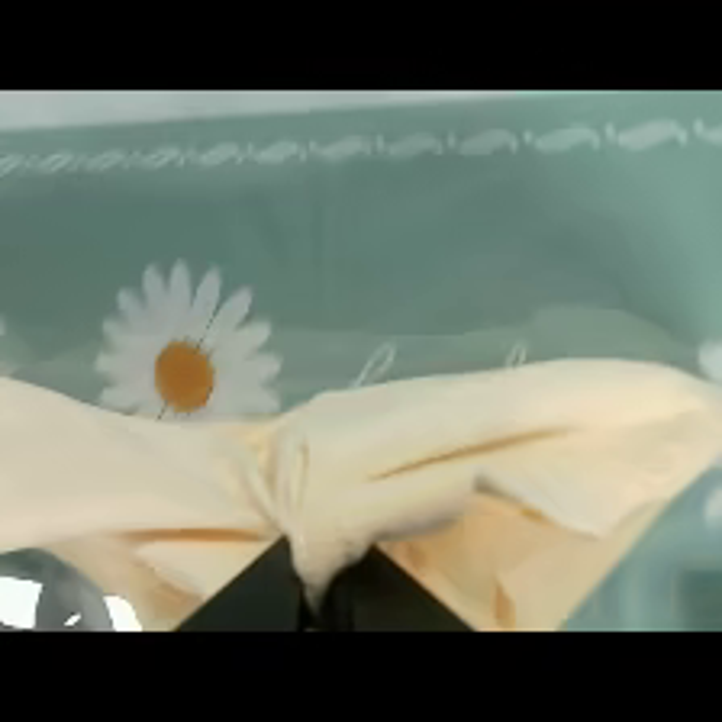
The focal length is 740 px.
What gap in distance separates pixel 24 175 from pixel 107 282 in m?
0.08

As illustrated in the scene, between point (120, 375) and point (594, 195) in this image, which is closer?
point (594, 195)

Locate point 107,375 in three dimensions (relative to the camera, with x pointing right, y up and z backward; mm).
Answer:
(-122, 16, -439)

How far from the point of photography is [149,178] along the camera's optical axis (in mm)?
410

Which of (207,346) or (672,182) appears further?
(207,346)

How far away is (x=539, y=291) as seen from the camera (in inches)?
13.64

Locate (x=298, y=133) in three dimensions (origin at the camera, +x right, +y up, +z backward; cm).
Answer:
(-0.8, 13.8, -37.8)

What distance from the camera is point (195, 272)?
0.41 m

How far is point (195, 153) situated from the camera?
39.8 centimetres

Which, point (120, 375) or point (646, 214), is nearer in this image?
point (646, 214)

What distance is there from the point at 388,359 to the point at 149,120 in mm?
186

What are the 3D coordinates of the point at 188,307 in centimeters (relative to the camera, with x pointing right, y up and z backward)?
(-7.0, 5.3, -41.4)

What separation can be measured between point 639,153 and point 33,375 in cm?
35.2

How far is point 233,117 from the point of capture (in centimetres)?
38.8

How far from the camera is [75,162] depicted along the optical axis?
0.42 m

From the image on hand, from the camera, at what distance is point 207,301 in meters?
0.41

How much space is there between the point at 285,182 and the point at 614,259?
0.17 metres

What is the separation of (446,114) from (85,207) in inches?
8.30

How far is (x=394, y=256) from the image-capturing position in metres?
0.37

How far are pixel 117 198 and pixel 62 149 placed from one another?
0.150 feet

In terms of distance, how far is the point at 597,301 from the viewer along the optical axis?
1.108 feet
